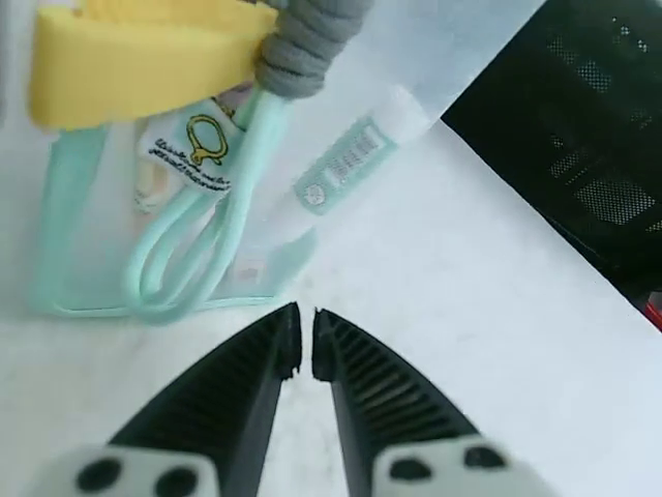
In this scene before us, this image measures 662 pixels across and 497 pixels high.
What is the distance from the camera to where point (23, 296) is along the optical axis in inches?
8.22

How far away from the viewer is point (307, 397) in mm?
239

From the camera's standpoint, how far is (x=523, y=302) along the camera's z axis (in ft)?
1.17

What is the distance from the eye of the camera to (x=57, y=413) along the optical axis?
0.624 feet

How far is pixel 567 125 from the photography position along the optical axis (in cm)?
52.9

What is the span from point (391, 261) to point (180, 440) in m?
0.25

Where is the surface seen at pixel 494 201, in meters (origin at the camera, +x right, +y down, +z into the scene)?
(0.139, -0.043, 0.421)

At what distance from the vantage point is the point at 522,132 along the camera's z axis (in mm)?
570

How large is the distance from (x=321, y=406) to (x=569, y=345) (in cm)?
21.5

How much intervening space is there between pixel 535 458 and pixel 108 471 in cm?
27.5

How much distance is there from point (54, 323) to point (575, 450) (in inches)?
12.07

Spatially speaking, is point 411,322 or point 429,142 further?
point 429,142

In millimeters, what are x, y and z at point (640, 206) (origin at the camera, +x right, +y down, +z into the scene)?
(331, -47, 517)

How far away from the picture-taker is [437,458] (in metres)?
0.08

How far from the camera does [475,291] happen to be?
342 mm

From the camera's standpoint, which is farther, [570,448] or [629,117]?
[629,117]
